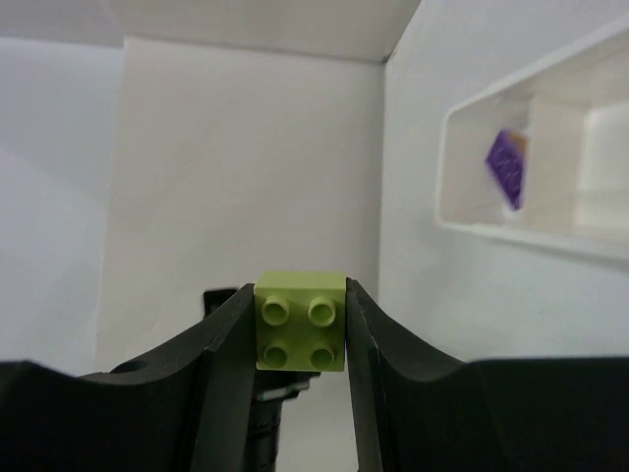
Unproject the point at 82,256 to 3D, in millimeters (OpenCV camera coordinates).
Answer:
(-466, 35, 766)

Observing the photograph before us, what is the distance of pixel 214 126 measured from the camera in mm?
810

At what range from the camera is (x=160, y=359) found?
7.6cm

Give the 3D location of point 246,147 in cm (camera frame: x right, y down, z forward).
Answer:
(-14.7, -19.0, 81.5)

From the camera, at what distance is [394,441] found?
6.1cm

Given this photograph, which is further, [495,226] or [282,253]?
[282,253]

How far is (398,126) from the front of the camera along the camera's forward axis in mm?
672

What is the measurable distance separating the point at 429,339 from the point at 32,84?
2.902 ft

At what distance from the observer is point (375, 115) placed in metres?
0.847

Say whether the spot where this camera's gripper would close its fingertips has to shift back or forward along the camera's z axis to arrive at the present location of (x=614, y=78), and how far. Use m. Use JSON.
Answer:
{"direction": "forward", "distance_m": 0.049}

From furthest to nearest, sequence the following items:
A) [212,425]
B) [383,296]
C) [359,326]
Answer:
1. [383,296]
2. [359,326]
3. [212,425]

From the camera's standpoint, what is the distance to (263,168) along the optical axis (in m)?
0.817

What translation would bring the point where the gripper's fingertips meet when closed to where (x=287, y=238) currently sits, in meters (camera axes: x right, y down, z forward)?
(-0.055, -0.020, 0.666)

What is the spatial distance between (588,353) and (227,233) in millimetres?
671

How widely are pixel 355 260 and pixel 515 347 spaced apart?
52.4 cm

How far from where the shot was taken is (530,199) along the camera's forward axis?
0.809 feet

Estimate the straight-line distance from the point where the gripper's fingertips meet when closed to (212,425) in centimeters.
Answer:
7.5

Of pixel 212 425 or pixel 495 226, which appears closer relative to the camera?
pixel 212 425

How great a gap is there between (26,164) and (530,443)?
3.146 feet

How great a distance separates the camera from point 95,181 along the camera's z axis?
2.551ft

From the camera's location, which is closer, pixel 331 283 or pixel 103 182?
pixel 331 283

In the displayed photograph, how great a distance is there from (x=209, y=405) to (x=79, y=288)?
0.821 m

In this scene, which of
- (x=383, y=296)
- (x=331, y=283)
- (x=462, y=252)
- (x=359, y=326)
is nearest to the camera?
(x=359, y=326)

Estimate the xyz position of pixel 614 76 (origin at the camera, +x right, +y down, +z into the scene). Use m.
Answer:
(0.153, -0.083, 0.197)

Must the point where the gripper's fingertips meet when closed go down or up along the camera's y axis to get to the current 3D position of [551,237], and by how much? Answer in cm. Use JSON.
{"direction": "up", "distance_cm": 2.0}

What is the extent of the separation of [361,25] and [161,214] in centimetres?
52.9

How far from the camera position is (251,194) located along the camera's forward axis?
81.2 centimetres
